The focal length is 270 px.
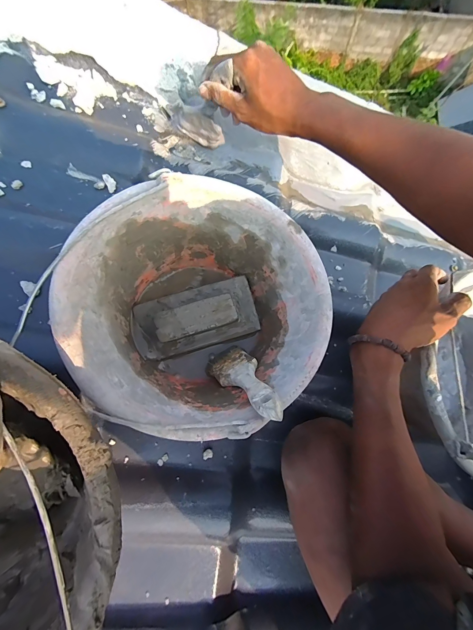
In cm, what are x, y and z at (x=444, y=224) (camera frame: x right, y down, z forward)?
(20.9, -9.2, 27.0)

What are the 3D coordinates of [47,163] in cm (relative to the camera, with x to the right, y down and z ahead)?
(-27.0, -21.8, 38.8)

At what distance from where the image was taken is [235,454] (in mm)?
407

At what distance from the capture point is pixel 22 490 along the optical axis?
24.2 cm

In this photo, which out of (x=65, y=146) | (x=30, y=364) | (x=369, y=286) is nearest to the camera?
(x=30, y=364)

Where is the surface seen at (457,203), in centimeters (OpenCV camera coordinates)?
(20.2, -10.2, 24.6)

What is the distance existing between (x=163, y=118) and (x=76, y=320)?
15.75 inches

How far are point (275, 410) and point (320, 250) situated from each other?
14.84 inches

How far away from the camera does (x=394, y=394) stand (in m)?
0.27

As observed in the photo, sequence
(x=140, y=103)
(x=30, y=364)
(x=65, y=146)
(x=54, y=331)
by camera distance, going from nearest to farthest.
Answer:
(x=30, y=364)
(x=54, y=331)
(x=65, y=146)
(x=140, y=103)

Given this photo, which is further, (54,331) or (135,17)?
(135,17)

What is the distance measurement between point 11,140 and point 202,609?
0.69 m

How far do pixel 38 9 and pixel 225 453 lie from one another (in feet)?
2.30

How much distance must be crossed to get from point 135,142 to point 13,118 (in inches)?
6.33

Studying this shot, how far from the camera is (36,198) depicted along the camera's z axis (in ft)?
1.23

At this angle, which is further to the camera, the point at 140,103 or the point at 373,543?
the point at 140,103

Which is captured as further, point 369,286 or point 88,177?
point 369,286

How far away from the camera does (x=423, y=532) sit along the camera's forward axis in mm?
259

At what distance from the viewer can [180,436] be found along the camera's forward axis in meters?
0.22

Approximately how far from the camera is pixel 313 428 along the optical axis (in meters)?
0.38

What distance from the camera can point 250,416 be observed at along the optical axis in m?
0.24

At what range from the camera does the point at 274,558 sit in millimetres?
404

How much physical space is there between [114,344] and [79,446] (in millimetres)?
135
